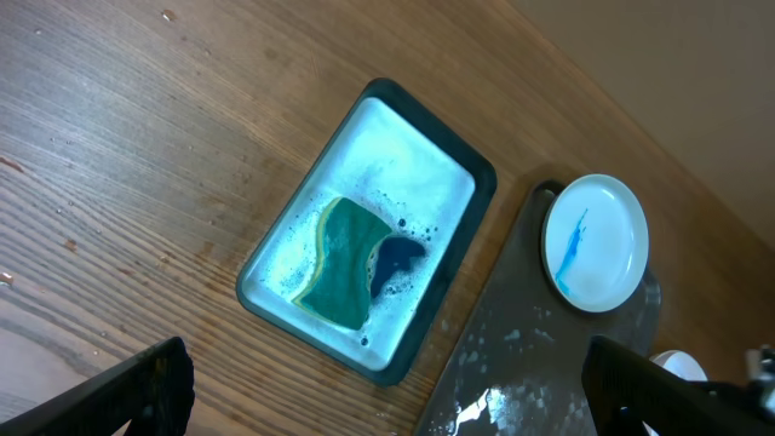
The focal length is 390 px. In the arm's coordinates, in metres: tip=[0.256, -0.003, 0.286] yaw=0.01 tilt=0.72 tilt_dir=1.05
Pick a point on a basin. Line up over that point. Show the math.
Basin: at (419, 158)
Going straight down, the gripper lands at: (256, 299)
Error right in the picture ≈ 0.170 m
Error up in the picture ≈ 0.157 m
Picture right, in the arm's axes = (cos(yaw), sin(yaw)) = (cos(0.01), sin(0.01)) = (1.000, 0.010)
Picture up, in the arm's axes = (-sin(yaw), cos(yaw)) = (-0.010, 1.000)
Move = error right × picture right + error up × picture up = 0.170 × (1.000, 0.010) + 0.157 × (-0.010, 1.000) = (0.168, 0.159) m
Target = tip + move = (0.256, -0.003) + (0.168, 0.159) = (0.424, 0.156) m
Length of the move = √(0.168² + 0.159²) = 0.231 m
Lined up already (within 0.02 m)? 0.231 ≥ 0.02, so no
